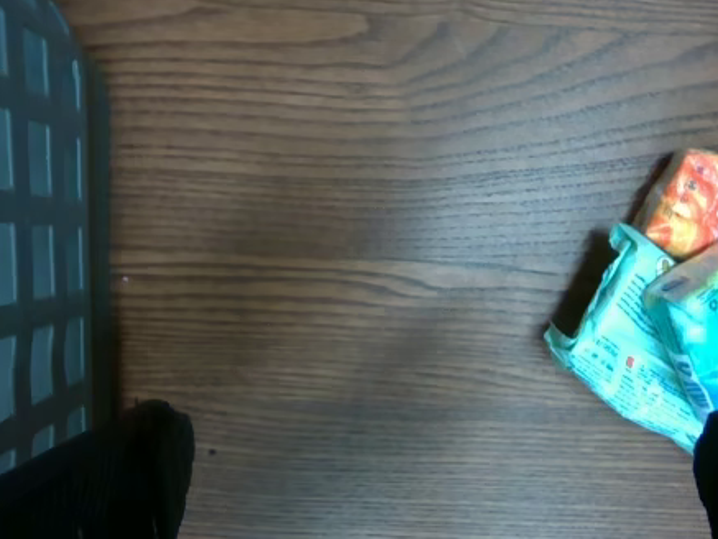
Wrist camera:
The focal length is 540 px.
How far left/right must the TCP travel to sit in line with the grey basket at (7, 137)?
13.6 cm left.
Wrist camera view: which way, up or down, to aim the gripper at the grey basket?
Up.
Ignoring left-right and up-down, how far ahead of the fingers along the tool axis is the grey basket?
About 9.4 cm.
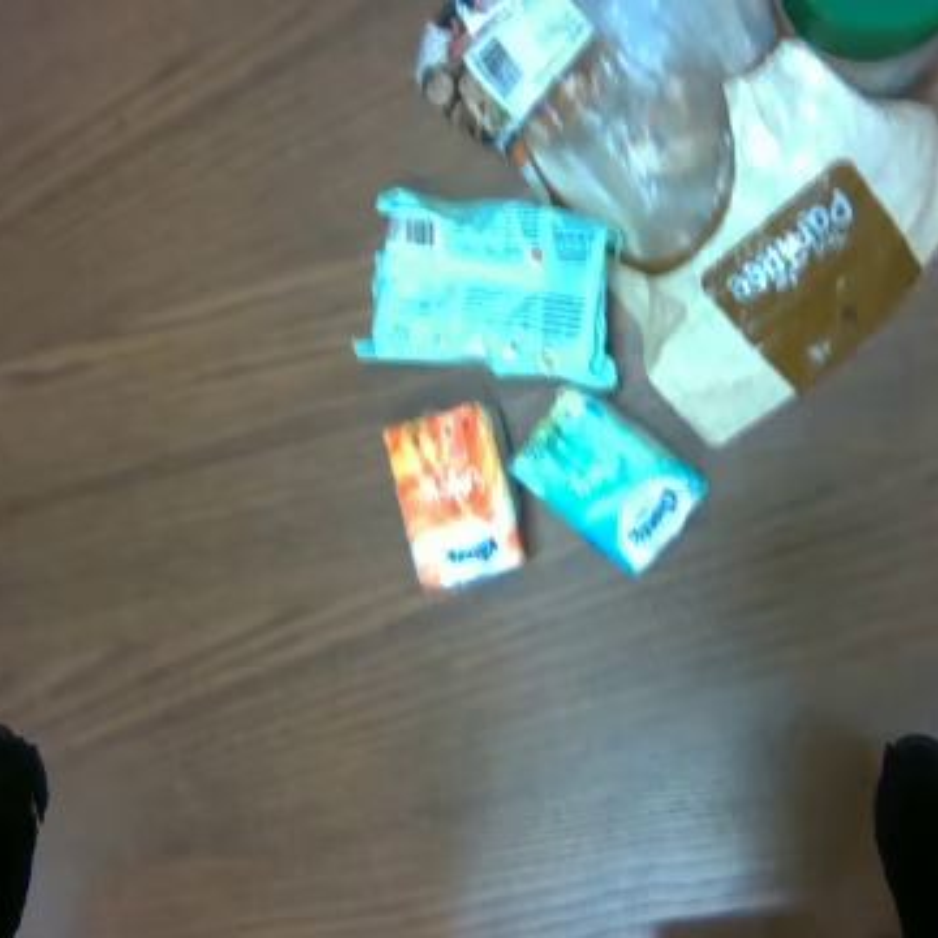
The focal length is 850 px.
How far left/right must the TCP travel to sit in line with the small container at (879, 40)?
13.4 cm right.
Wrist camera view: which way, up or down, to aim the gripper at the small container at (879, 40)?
Up.
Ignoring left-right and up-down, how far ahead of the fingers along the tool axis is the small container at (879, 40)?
About 24.3 cm.
